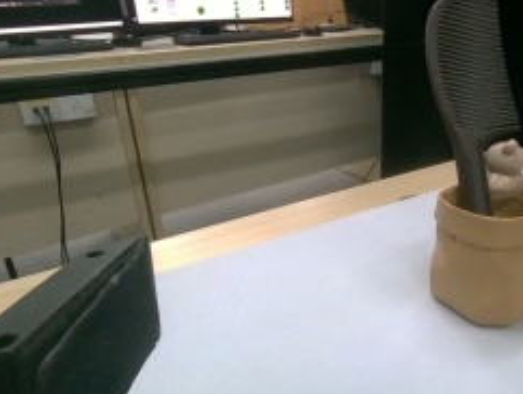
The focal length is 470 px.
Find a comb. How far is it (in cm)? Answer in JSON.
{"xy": [467, 94], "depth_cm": 31.3}
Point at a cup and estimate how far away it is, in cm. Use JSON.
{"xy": [495, 250], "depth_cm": 27.1}
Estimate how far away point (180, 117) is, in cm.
140.8
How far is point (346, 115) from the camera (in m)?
1.74
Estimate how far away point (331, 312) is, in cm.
31.6
